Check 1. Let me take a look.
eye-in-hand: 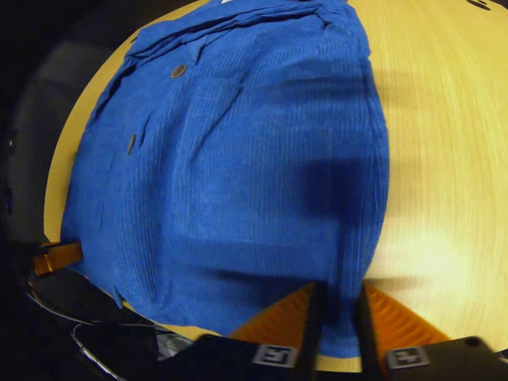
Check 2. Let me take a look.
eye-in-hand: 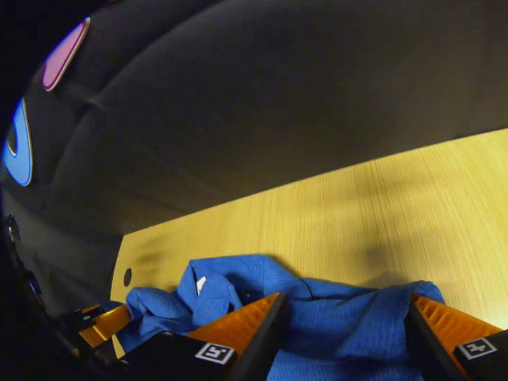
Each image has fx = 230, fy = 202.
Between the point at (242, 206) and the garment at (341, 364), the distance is 26 centimetres.
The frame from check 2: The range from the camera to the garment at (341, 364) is 11 centimetres.
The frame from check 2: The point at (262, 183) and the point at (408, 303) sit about 24 centimetres from each other.
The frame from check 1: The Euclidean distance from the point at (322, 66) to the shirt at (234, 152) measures 10 centimetres.
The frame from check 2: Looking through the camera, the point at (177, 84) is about 18 centimetres away.
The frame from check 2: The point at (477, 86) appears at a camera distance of 11 centimetres.
